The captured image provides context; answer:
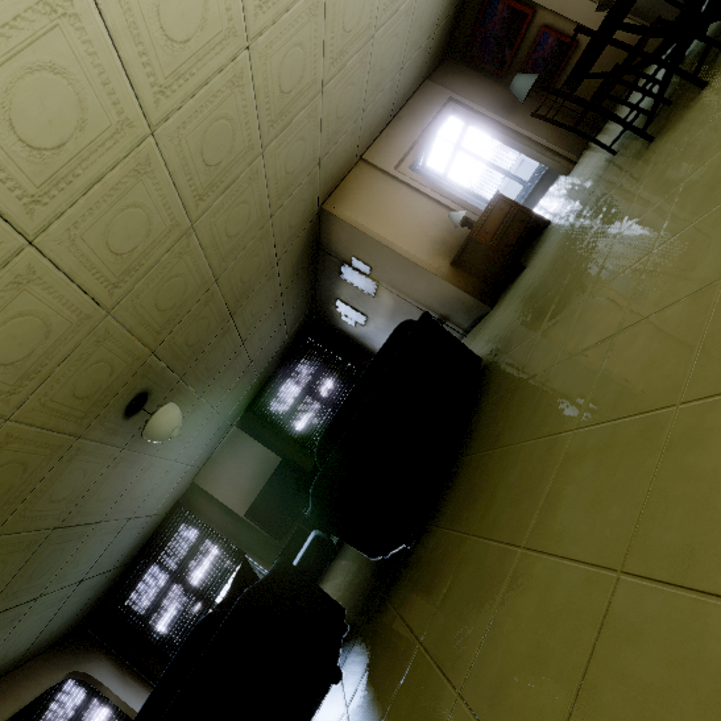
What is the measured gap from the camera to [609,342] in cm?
190

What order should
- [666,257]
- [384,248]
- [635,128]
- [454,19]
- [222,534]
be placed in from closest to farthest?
[666,257] → [635,128] → [384,248] → [454,19] → [222,534]

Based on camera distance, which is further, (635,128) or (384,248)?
(384,248)

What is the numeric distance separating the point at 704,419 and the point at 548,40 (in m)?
7.28

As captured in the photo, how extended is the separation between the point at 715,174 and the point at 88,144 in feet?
10.2

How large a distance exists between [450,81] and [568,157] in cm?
233

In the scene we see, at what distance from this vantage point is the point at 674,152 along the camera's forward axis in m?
2.60

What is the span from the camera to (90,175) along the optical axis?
2341 millimetres

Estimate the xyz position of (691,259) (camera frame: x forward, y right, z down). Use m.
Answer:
(1.67, 1.25, -0.39)

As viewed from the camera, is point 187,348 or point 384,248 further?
point 384,248

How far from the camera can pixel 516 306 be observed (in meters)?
4.35

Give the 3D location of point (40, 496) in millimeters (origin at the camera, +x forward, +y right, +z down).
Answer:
(3806, -2981, 1249)

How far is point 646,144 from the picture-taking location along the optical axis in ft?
10.9

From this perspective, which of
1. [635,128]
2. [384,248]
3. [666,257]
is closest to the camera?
[666,257]

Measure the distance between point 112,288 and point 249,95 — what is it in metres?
1.84

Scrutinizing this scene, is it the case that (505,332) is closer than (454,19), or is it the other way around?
(505,332)

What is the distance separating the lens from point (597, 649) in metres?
1.03

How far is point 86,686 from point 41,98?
363 inches

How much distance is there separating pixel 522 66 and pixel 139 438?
7.85m

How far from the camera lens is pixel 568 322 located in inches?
101

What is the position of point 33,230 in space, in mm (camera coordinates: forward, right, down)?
(2218, -1827, -732)

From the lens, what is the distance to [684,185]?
2.15 meters

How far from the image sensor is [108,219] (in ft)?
8.69
